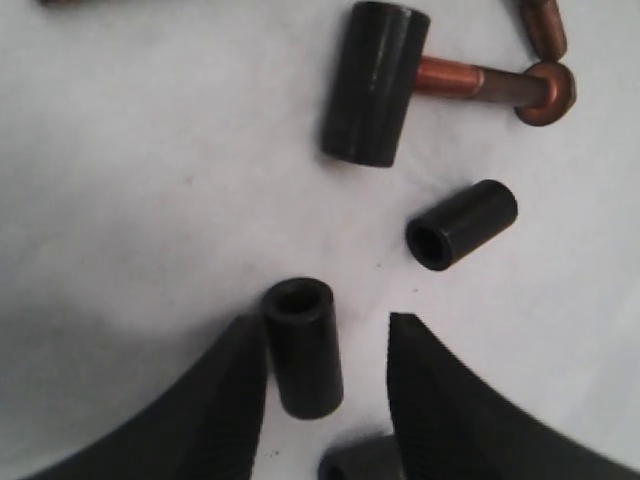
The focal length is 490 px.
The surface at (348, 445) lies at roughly 7 in from the camera.
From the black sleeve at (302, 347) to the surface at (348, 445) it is 3 in.
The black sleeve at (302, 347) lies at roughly 4 in from the camera.
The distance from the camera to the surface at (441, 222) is 6 in.
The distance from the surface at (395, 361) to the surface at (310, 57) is 3 in.
